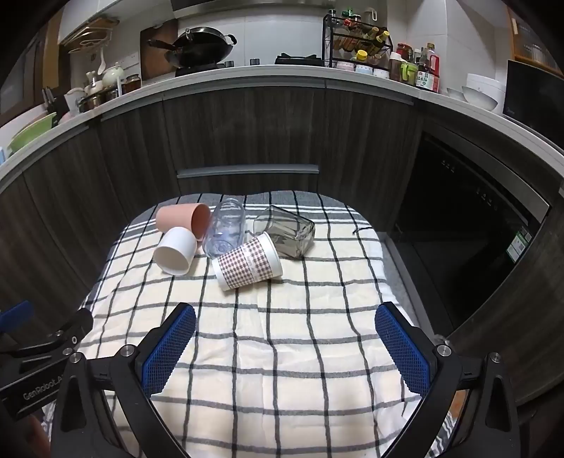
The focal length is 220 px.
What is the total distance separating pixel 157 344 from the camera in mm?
69

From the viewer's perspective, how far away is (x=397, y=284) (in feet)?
3.073

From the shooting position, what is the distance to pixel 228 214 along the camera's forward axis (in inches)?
17.19

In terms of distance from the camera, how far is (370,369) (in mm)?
235

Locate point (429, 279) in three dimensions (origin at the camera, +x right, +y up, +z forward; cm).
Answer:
(57.2, -14.9, 72.2)

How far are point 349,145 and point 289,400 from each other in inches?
32.68

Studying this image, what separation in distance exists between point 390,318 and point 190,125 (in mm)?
863

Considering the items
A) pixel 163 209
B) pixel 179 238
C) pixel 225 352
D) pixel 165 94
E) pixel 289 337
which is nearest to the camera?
pixel 225 352

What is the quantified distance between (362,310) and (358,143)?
0.684 metres

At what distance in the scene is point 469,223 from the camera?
0.492 metres

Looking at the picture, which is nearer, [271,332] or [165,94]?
[271,332]

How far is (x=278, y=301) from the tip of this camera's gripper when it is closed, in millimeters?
202

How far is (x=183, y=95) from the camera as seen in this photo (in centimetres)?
59.3

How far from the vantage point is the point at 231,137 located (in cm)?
73.4

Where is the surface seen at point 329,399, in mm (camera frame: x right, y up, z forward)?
(54, -191, 210)

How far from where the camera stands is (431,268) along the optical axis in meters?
0.711

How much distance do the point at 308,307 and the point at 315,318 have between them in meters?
0.022

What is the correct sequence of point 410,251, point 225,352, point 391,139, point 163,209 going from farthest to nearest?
1. point 410,251
2. point 391,139
3. point 163,209
4. point 225,352

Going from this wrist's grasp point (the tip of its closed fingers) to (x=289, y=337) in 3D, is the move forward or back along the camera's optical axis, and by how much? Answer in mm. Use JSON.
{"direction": "forward", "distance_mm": 148}

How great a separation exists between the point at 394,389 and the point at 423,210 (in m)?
0.754

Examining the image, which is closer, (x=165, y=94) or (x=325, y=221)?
(x=325, y=221)

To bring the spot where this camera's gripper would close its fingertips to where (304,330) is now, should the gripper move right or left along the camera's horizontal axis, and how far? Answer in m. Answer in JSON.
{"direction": "right", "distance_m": 0.025}

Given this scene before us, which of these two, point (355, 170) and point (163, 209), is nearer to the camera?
point (163, 209)

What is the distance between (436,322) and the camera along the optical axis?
0.636 meters

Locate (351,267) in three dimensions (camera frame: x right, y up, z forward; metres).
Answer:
(0.117, -0.045, 0.374)

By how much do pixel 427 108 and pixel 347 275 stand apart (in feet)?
2.506

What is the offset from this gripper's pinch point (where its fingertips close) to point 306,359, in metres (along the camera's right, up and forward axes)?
(0.026, -0.116, 0.124)
